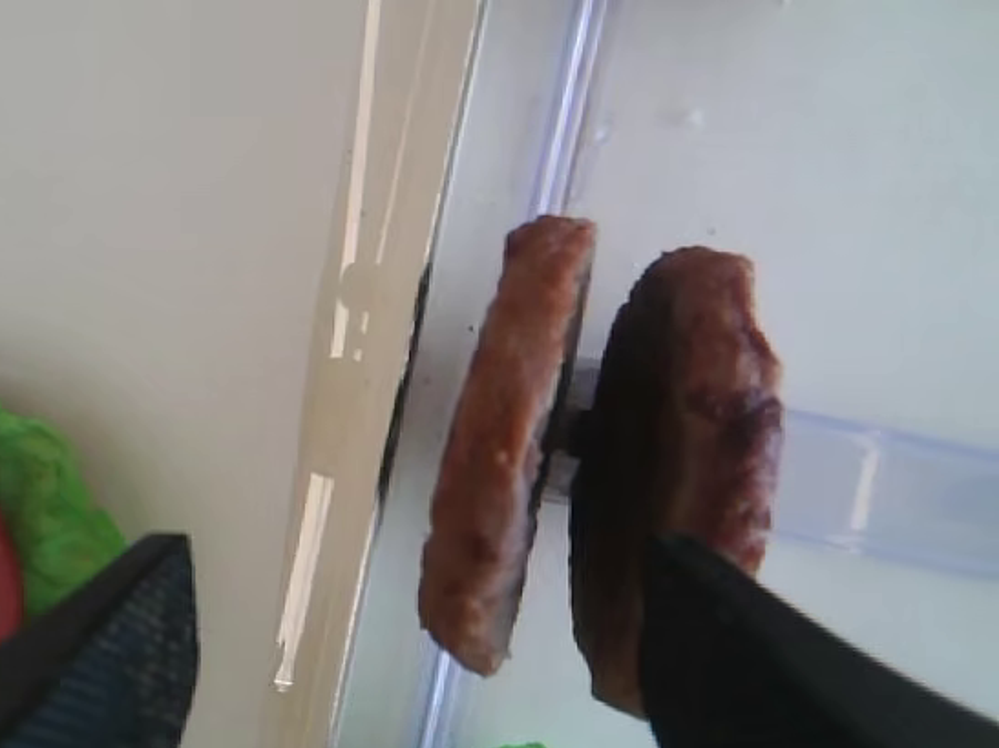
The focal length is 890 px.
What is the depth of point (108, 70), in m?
0.219
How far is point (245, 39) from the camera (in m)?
0.218
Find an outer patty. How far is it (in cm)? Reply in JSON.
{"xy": [481, 506], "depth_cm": 13.7}
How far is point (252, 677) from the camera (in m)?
0.238
